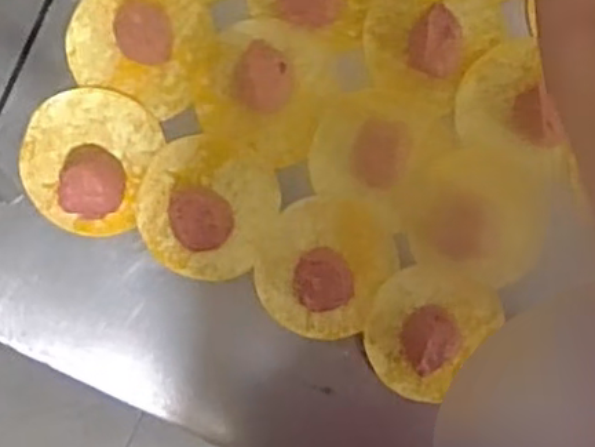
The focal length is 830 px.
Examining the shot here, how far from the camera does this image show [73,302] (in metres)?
0.508

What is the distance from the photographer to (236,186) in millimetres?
497

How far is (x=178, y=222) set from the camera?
1.579ft

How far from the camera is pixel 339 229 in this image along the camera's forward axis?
501 millimetres

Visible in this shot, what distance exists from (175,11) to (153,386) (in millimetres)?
222

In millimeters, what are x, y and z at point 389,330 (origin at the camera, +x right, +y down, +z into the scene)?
(56, 65, 502)

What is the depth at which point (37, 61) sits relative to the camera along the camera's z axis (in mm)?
491

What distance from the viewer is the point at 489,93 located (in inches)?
19.53

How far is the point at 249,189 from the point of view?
0.497 metres

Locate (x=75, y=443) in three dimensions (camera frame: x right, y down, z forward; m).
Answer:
(-0.359, 0.356, 1.343)

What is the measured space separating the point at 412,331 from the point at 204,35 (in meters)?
0.214

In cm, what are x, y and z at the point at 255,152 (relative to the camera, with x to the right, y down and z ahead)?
(-2.4, -4.1, 49.7)

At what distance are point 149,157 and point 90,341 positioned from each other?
117 millimetres

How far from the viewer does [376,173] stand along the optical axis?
0.501 meters

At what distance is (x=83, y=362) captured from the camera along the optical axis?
0.505 m

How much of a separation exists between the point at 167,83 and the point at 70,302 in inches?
5.66

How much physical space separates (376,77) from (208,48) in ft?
0.328
